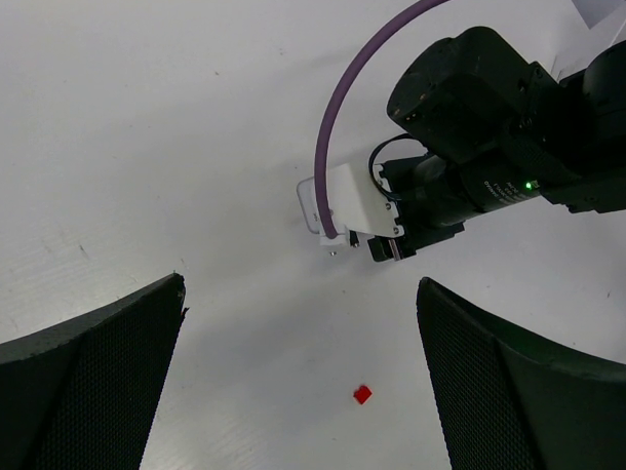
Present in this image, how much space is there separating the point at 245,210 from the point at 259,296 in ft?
0.284

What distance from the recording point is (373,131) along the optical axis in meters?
0.474

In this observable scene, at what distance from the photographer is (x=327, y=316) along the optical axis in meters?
0.408

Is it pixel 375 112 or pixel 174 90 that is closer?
pixel 174 90

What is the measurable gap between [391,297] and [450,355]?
1.069 feet

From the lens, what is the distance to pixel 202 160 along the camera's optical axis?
1.330 feet

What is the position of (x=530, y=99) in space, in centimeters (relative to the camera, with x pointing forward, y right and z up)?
(21.5, 11.7, 7.4)

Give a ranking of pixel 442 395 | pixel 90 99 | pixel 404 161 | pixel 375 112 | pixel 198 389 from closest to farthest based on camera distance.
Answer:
pixel 442 395, pixel 404 161, pixel 198 389, pixel 90 99, pixel 375 112

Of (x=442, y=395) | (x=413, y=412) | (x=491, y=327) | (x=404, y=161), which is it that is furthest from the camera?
(x=413, y=412)

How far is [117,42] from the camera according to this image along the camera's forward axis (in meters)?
0.407

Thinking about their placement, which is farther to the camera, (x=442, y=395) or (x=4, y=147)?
(x=4, y=147)

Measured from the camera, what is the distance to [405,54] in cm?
51.6

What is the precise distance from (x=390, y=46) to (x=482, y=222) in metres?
0.251

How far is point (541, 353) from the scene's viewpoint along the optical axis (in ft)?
0.262

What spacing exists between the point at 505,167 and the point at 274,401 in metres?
0.282

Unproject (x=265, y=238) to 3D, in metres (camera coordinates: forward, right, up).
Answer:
(0.407, -0.048, -0.004)

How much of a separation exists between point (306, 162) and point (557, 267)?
0.353 meters

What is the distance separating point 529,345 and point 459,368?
1.00 inches

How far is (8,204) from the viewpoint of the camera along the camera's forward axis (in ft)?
1.134

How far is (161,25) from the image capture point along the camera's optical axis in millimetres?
425

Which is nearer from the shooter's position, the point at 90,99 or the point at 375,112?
the point at 90,99

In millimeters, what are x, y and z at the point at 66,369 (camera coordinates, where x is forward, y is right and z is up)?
(78, -48, -26)

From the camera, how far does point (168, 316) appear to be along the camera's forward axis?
0.442ft
